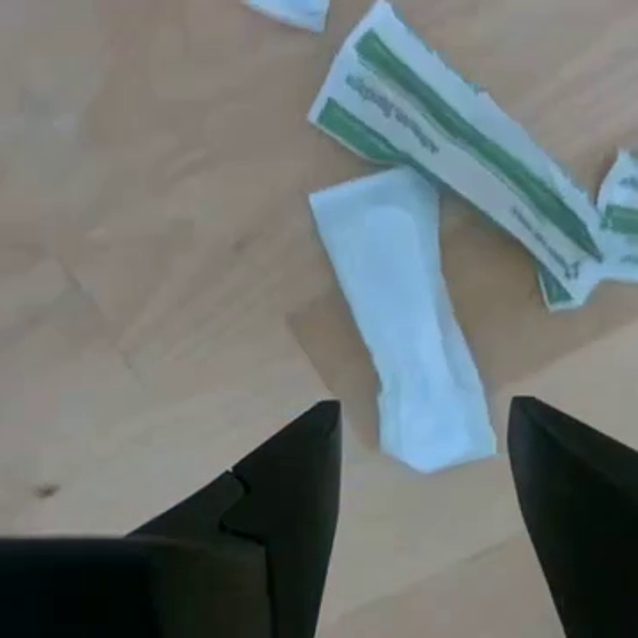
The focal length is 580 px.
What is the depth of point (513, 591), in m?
0.182
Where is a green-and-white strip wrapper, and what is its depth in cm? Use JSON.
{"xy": [397, 107], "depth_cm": 14.4}
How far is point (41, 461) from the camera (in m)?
0.169
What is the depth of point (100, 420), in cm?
16.6
